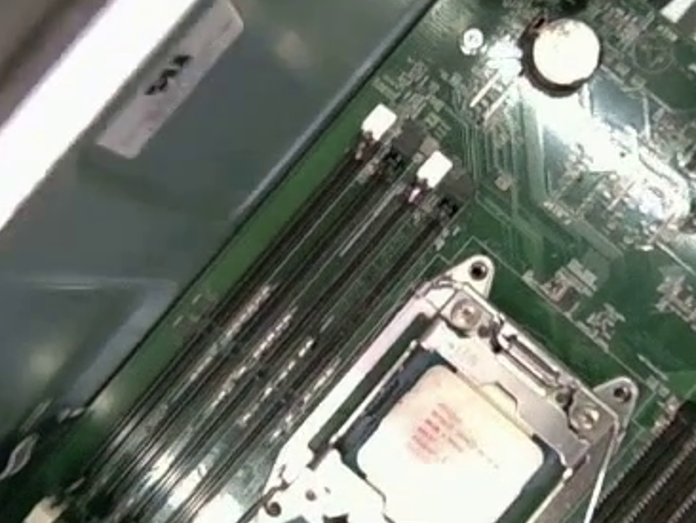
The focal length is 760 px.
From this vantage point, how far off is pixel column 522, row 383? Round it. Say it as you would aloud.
twenty-two centimetres
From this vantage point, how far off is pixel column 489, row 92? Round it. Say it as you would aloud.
twenty-three centimetres
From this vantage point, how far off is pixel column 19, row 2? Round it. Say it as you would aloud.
eight centimetres
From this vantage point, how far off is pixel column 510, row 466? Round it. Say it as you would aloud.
twenty-two centimetres
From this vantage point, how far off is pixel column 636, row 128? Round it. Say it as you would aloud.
twenty-three centimetres
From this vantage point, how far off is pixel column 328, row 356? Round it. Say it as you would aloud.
twenty-two centimetres
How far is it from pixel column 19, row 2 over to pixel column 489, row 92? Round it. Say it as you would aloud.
seventeen centimetres
